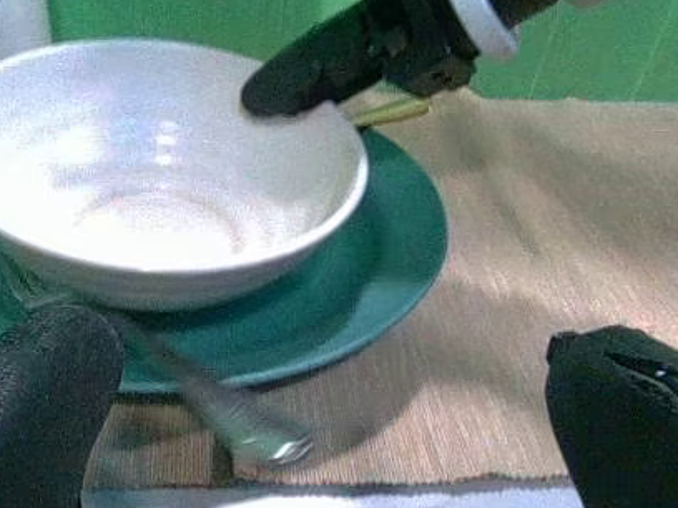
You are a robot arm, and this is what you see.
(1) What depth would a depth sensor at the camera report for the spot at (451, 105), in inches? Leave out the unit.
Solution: 19
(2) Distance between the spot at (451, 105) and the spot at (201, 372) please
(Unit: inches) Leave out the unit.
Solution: 13
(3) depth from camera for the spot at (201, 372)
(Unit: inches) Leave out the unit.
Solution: 8
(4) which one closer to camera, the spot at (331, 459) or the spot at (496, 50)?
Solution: spot at (331, 459)
